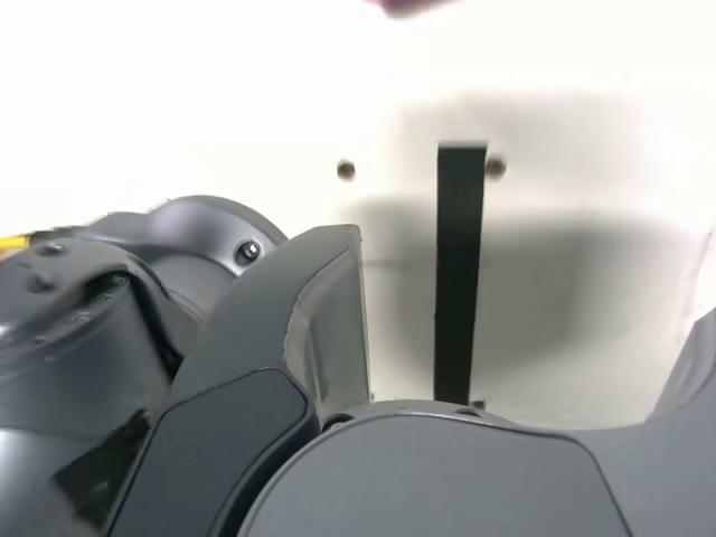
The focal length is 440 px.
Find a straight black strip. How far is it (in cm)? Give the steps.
Pixel: (459, 269)
Endpoints: (436, 273), (477, 274)
Size in the image = sqrt((477 - 436)**2 + (274 - 273)**2) = 41 px
Physical size ~ 1.9 cm
Distance from the camera = focal length * physical size / size in the image = 440 * 1.9 / 41 = 20.4 cm
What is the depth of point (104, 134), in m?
0.213
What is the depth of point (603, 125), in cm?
16.8
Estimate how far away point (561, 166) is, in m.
0.178
